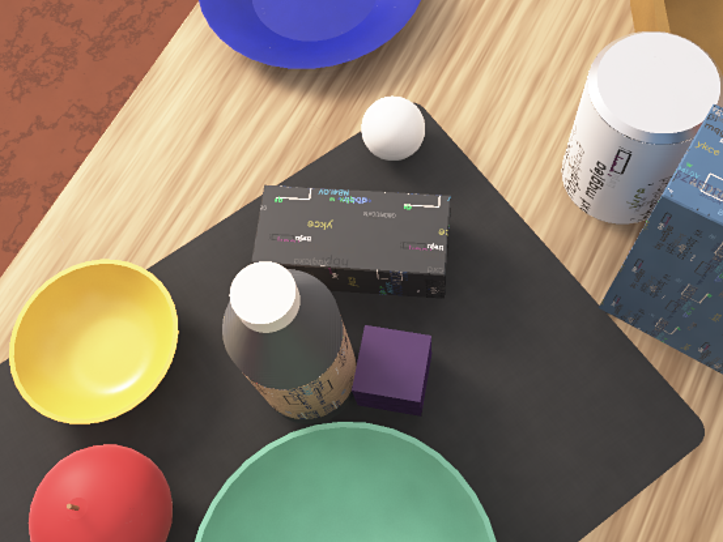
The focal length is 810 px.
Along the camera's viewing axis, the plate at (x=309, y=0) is 61.1 cm out.
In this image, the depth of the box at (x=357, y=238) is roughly 49.2 cm.
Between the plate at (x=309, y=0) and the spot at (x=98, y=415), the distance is 33.8 cm.
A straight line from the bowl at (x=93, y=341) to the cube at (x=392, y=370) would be 19.9 cm long.
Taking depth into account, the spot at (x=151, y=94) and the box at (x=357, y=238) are 21.4 cm apart.
